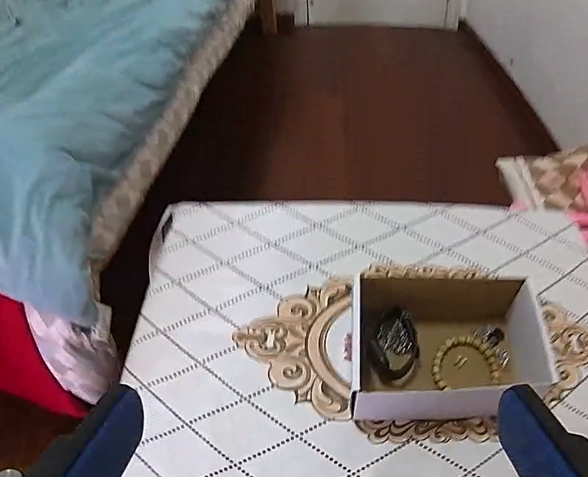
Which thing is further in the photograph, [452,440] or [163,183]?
[163,183]

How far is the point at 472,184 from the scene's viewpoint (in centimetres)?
130.3

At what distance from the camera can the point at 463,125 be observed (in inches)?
60.33

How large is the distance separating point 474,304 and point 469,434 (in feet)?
0.452

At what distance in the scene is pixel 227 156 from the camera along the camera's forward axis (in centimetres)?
145.1

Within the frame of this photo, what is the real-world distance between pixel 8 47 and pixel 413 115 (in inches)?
56.04

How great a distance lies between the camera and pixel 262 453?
1.212ft

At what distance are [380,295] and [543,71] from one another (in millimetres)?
1411

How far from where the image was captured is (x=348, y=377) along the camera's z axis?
419mm

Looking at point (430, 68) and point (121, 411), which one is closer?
point (121, 411)

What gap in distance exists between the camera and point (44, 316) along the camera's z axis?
507mm

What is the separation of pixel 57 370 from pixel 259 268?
33.8 cm

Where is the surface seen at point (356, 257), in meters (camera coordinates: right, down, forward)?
(0.075, 0.023, 0.527)

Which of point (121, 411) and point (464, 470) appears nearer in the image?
point (121, 411)

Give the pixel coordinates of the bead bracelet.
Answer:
(462,361)

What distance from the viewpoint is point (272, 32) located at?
2.246m

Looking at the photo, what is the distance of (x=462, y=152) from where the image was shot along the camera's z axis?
141.7 cm

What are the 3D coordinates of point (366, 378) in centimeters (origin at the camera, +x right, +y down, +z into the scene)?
(7.1, 13.7, 41.3)
